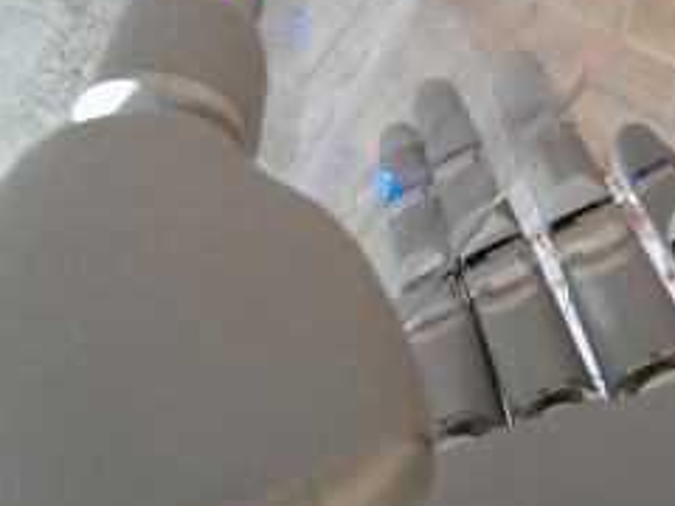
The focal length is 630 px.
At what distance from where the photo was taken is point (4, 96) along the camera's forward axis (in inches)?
30.22

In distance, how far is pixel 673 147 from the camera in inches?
16.45

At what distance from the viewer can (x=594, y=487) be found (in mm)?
57

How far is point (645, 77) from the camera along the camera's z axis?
0.355 m
